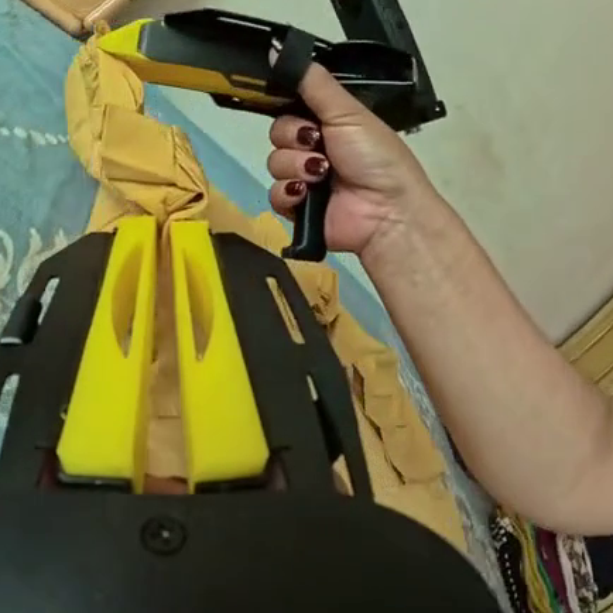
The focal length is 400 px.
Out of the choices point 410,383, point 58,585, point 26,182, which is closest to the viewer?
point 58,585

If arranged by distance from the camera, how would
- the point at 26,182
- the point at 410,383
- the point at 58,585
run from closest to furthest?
1. the point at 58,585
2. the point at 26,182
3. the point at 410,383

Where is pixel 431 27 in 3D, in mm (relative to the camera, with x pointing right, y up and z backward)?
(440, 783, -1014)

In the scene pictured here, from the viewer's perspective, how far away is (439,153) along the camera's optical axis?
51.04 inches

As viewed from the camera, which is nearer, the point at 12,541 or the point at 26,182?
the point at 12,541

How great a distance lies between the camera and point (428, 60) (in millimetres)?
1077

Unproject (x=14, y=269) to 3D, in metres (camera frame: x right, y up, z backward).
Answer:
(-0.243, 0.025, -0.271)

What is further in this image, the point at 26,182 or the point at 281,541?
the point at 26,182

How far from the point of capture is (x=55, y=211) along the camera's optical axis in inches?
13.90

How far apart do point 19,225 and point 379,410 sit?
0.752 m

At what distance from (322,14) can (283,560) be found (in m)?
1.196

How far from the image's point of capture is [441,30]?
1.027 m

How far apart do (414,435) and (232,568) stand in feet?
3.127

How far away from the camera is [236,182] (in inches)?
37.04

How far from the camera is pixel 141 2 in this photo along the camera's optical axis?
75.5 centimetres

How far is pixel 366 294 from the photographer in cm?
145.6

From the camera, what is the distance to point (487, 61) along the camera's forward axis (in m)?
1.126

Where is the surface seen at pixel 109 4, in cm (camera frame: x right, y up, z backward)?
(-39.8, 68.4, -64.6)

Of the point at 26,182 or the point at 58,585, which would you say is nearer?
the point at 58,585

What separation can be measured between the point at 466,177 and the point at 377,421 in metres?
0.991

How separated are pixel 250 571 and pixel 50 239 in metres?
0.381

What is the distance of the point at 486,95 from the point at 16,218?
1.420 metres

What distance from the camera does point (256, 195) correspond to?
3.302ft
